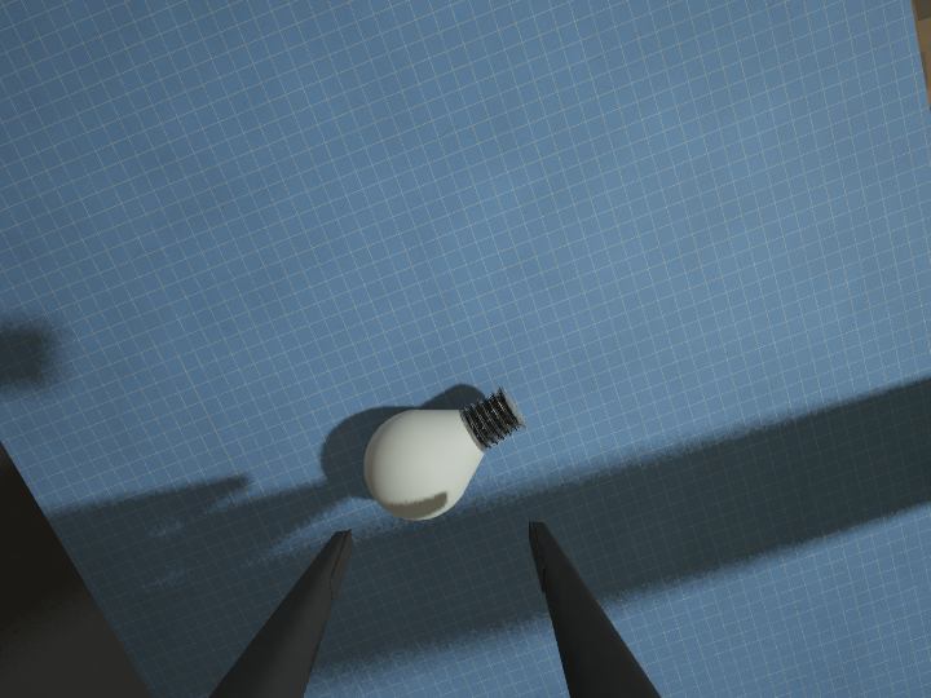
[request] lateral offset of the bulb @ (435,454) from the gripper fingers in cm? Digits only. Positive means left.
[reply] 0.4
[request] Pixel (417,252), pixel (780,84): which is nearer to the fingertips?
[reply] pixel (417,252)
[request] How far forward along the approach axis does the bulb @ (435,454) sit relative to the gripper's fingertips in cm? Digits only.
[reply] 4.4
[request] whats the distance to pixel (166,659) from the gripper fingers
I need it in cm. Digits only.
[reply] 24.8
